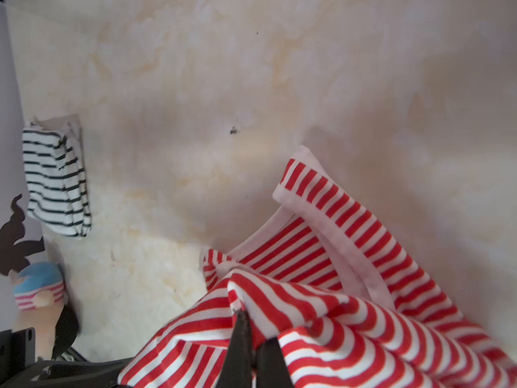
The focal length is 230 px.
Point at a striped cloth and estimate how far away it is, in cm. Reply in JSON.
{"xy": [55, 173], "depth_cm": 36.5}
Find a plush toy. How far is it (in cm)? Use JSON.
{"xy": [45, 313], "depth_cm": 42.5}
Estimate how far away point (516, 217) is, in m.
0.126
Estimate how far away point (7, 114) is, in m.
0.489
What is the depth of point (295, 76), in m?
0.177
